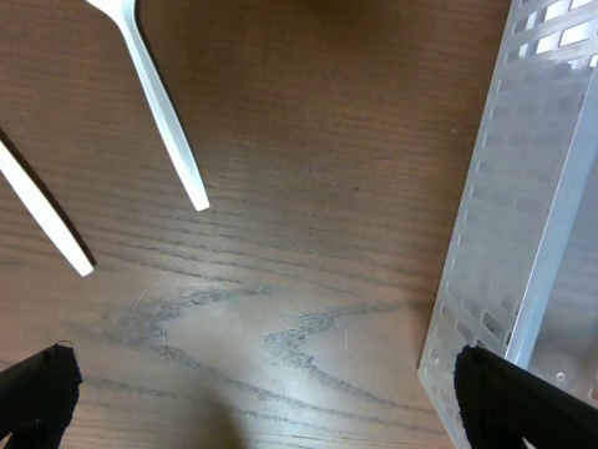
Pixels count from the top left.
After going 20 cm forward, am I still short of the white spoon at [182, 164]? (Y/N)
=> N.
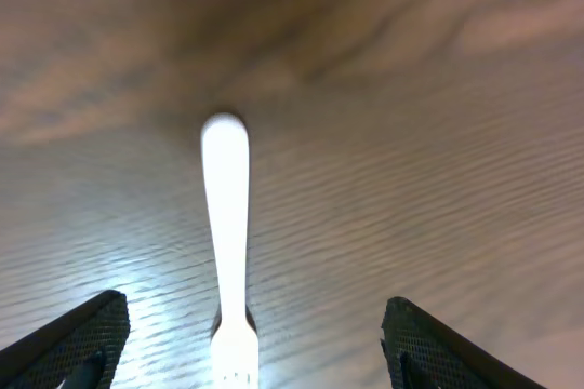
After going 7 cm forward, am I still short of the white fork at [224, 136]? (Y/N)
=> Y.
